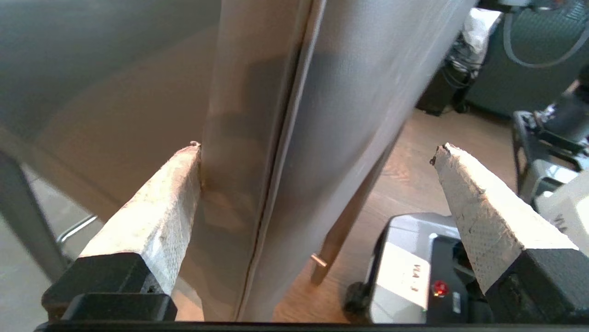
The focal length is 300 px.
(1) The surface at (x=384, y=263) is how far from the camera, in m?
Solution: About 0.54 m from the camera.
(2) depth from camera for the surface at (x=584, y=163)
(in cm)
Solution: 50 cm.
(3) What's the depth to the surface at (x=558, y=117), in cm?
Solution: It's 52 cm away.
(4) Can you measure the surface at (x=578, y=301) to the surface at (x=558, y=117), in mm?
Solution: Roughly 618 mm in a straight line.
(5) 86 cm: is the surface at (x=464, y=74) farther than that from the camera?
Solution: yes
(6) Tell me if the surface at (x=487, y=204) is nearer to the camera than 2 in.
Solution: no
